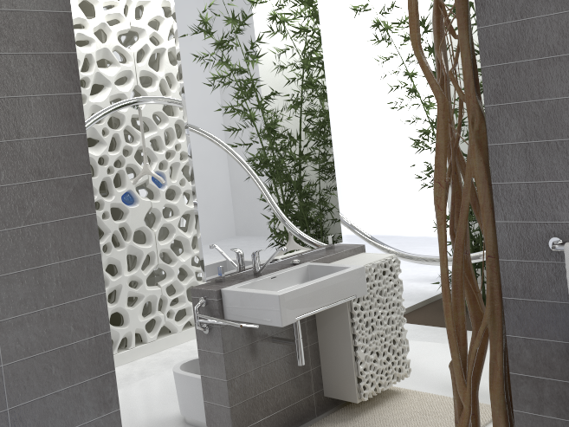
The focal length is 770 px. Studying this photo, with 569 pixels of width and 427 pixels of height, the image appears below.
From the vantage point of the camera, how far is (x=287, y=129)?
4294 millimetres

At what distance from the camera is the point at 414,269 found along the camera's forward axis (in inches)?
341

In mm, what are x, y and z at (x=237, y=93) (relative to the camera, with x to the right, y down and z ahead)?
(-246, -629, 4009)

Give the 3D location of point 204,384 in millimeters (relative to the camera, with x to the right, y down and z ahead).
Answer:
(-401, 858, 3907)

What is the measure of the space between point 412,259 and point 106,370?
9.82 ft

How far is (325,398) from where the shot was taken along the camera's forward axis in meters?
4.32

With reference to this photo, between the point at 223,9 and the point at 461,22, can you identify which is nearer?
the point at 461,22

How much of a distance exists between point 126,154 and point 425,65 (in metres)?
3.93

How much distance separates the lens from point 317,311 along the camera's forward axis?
12.1 feet

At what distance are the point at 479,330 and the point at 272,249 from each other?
1547mm

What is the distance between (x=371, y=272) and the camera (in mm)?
4208

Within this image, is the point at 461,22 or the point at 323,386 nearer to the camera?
the point at 461,22

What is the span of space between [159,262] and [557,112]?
4.48m

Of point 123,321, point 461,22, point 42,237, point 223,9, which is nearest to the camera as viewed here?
point 42,237

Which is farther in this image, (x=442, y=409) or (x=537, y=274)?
(x=442, y=409)

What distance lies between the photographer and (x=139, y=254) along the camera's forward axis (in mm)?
6325

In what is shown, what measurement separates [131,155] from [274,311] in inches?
122

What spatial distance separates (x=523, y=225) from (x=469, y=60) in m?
0.63

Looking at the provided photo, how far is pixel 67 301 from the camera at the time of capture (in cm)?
247

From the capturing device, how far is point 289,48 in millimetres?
4305

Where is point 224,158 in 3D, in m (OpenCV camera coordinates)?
(-0.31, -0.29, 3.94)

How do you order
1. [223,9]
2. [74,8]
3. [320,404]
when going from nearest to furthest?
[223,9] < [320,404] < [74,8]

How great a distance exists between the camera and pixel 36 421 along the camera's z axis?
7.86ft
